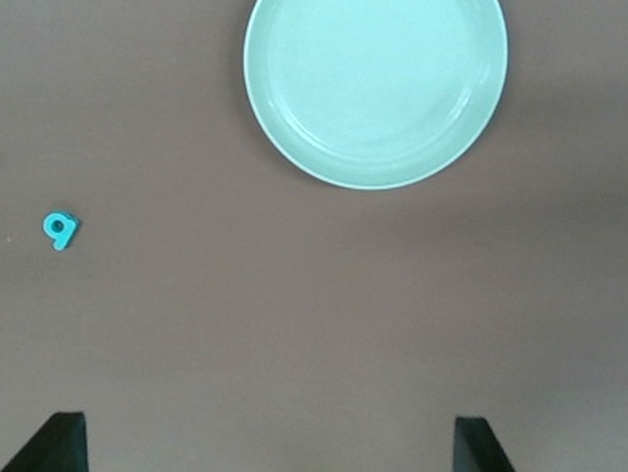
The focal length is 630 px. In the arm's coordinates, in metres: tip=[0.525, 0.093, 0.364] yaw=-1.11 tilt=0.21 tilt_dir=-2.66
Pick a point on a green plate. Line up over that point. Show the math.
Green plate: at (375, 55)
Where the gripper would land: (296, 138)
Gap right in the picture ≈ 0.062 m
Gap up in the picture ≈ 0.063 m
Picture right, in the arm's axes = (cos(yaw), sin(yaw)) = (cos(-1.11), sin(-1.11)) = (0.445, -0.896)
Picture up, in the arm's axes = (-sin(yaw), cos(yaw)) = (0.896, 0.445)
Move = gap right · picture right + gap up · picture up = 0.062 · (0.445, -0.896) + 0.063 · (0.896, 0.445) = (0.084, -0.028) m
Target = tip + move = (0.525, 0.093) + (0.084, -0.028) = (0.609, 0.065) m
Distance to move = √(0.084² + (-0.028)²) = 0.089 m
Lined up before the move (within 0.02 m)? 0.089 ≥ 0.02, so no
